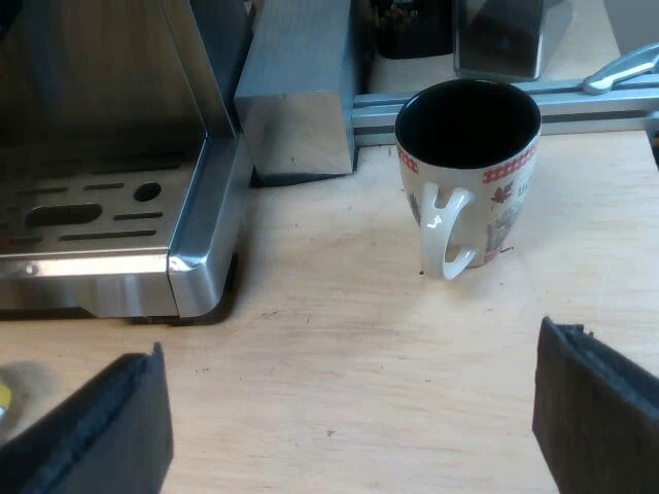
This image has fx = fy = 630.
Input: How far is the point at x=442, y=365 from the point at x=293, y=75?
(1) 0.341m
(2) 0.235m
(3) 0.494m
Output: 2
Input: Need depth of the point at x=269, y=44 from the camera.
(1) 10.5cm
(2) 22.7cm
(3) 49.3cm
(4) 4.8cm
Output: 3
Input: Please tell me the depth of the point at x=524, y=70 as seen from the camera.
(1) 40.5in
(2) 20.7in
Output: 2
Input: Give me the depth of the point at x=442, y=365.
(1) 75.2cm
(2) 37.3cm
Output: 2
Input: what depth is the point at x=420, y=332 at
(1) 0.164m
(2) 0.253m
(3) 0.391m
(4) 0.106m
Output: 3
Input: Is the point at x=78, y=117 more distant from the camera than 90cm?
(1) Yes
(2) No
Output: 2
